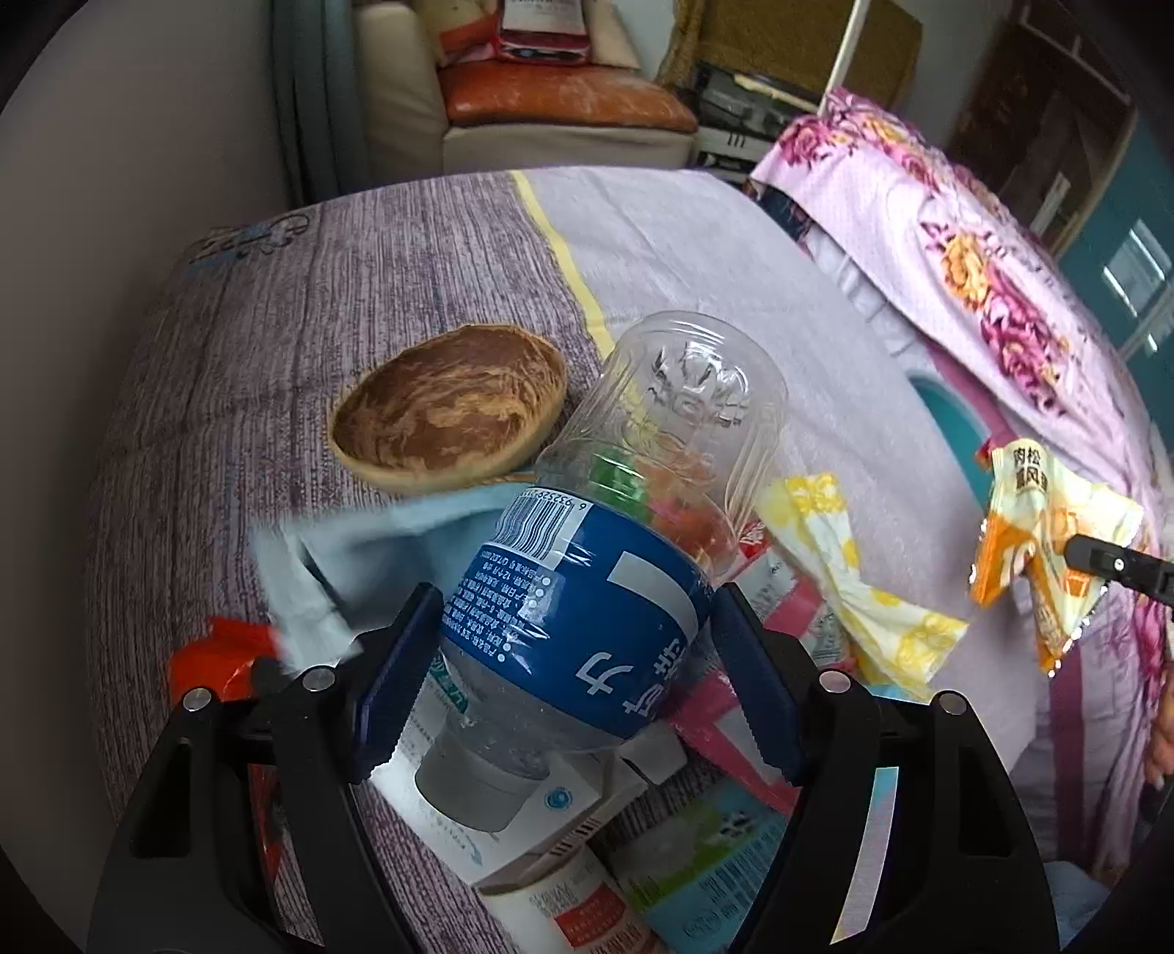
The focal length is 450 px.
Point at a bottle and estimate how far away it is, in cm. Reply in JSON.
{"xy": [572, 617], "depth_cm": 8.9}
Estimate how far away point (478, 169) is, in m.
0.86
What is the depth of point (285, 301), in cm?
23.5
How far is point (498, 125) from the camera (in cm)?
77.2
